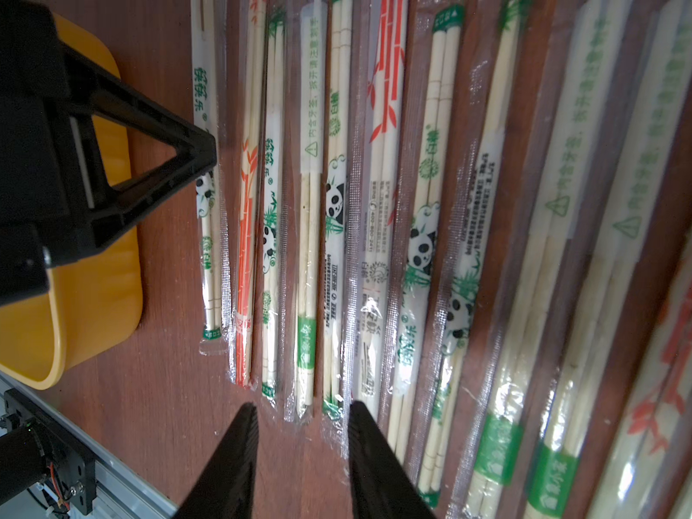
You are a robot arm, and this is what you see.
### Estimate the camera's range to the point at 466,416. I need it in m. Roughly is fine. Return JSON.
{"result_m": 0.14}

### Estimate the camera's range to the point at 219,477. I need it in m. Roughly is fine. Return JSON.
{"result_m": 0.06}

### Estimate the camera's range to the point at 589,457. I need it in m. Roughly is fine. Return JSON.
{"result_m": 0.12}

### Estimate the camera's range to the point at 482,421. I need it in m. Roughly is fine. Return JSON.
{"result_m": 0.13}

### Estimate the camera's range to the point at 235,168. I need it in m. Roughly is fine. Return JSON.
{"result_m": 0.16}

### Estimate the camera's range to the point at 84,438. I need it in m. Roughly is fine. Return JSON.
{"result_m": 0.28}

